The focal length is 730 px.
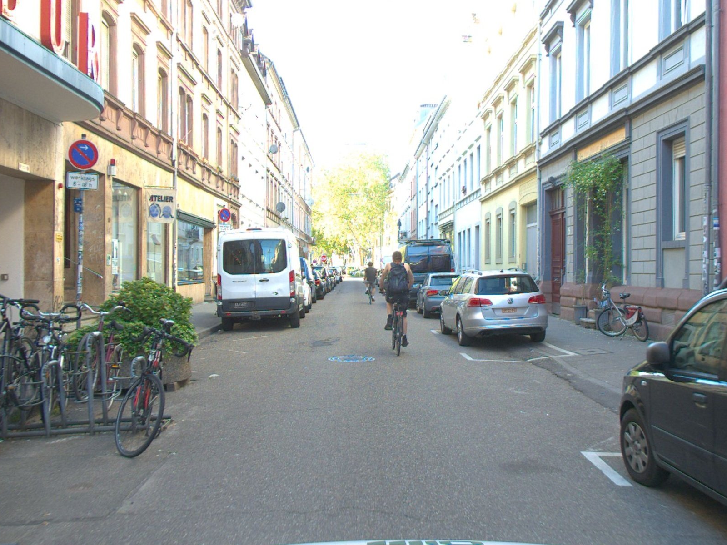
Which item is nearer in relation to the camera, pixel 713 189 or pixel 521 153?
pixel 713 189

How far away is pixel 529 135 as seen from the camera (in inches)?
1002

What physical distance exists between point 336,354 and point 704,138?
7.23m

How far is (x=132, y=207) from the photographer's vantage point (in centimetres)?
2072

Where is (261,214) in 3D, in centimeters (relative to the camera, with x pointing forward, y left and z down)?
(4631, 640, -348)

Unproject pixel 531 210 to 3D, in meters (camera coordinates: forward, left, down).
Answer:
(25.75, -5.93, -2.09)

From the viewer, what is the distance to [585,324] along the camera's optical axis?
1759cm

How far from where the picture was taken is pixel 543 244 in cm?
2305

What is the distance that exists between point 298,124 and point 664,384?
6562 centimetres

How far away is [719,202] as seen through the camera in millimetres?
11632

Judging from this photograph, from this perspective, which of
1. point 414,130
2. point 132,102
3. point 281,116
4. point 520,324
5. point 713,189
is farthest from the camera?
point 414,130

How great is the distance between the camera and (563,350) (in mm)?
13400

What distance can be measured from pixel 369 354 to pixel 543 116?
44.0 ft

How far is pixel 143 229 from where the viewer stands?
67.8 feet

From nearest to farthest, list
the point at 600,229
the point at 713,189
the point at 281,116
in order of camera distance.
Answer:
the point at 713,189 < the point at 600,229 < the point at 281,116

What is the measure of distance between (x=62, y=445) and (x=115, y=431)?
1089mm

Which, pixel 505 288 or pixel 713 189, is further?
pixel 505 288

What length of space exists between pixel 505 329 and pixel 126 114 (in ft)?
36.8

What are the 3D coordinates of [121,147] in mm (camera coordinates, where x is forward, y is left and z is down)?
(18759, 6104, -3021)

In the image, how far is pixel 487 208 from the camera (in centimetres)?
3338

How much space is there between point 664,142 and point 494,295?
14.2 ft

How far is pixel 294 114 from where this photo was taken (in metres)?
64.4
